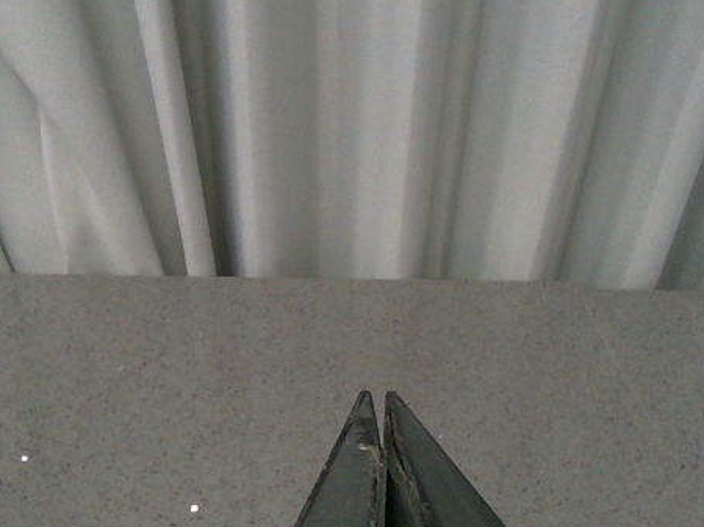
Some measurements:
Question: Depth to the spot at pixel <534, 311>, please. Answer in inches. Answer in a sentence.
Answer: Its depth is about 23 inches.

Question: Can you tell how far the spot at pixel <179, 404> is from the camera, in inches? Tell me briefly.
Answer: Looks like 18 inches.

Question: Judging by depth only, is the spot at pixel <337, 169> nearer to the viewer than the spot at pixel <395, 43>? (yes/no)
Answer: No.

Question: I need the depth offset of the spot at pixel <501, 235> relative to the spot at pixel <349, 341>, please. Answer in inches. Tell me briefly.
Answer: 4 inches.

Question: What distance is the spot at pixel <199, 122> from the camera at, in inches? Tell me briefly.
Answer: 22 inches, roughly.

